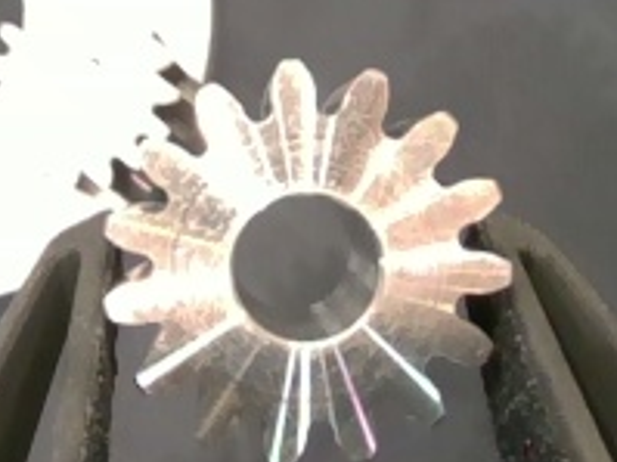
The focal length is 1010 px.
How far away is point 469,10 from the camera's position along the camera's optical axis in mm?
244

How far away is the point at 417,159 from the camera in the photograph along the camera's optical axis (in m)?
0.104

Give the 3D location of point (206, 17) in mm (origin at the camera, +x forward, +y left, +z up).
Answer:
(246, 25, 52)

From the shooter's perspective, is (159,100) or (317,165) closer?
(317,165)

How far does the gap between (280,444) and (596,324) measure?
34 mm

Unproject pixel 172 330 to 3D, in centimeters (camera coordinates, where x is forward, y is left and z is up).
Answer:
(10.1, 1.4, -1.0)

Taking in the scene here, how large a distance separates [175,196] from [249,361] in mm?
18

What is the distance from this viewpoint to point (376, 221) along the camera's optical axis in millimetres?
102

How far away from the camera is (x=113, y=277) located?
105mm

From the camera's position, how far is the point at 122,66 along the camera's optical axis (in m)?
0.228

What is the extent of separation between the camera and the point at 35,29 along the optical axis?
24.7 centimetres

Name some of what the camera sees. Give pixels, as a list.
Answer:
- smaller gear (299, 262)

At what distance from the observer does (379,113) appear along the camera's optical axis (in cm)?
10.4

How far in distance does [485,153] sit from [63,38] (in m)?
0.104

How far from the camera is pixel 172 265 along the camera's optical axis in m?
0.101

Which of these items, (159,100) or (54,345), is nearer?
(54,345)
